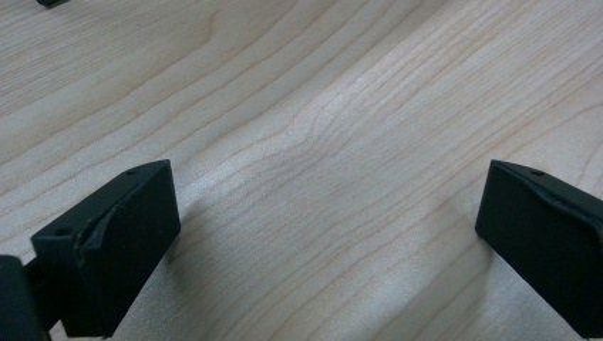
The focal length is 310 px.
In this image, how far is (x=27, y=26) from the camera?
153 millimetres

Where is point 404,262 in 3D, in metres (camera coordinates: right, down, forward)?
(0.036, 0.032, 0.108)

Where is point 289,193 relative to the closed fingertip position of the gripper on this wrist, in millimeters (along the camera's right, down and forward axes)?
(-15, 7, 6)

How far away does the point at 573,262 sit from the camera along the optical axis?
2.53 inches

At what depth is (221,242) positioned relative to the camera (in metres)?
0.110

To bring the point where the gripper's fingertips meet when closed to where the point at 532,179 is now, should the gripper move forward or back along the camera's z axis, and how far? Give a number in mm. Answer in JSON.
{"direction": "back", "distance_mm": 37}

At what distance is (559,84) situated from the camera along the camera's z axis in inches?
5.58

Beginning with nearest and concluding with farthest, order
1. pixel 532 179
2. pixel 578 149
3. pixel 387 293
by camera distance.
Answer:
pixel 532 179 < pixel 387 293 < pixel 578 149

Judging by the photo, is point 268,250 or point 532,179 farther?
point 268,250

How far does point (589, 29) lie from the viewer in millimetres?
157

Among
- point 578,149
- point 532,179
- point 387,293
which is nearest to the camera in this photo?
point 532,179

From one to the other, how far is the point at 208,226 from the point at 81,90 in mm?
90

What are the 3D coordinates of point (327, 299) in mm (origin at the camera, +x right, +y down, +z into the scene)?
(9, 43, 103)

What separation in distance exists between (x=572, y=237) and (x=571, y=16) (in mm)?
160

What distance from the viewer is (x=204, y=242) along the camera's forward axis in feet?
0.361

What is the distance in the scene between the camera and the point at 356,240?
111mm

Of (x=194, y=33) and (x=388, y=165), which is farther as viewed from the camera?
(x=194, y=33)

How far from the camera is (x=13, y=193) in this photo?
117 millimetres

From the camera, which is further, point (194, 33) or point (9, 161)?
point (194, 33)

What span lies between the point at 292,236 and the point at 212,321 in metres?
0.038

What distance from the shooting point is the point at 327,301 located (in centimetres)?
10.2

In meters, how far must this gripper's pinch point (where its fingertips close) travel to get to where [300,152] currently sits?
0.020

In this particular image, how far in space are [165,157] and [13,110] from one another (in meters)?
0.073

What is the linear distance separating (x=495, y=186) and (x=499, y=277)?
1.64 inches

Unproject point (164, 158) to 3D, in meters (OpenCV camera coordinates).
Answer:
(-0.055, -0.005, 0.124)

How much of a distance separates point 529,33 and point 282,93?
5.14 inches

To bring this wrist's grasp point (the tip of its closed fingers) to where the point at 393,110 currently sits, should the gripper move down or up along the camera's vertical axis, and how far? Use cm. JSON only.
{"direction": "up", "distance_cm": 2.8}
